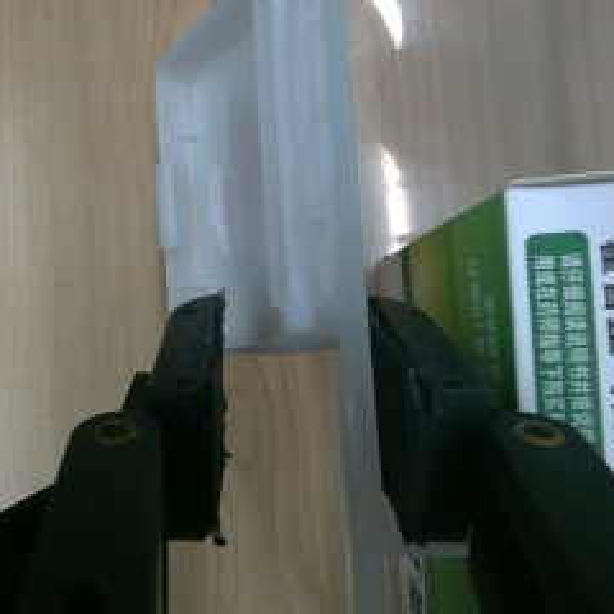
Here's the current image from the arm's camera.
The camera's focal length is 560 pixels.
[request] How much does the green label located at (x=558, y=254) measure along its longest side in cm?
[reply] 2.7
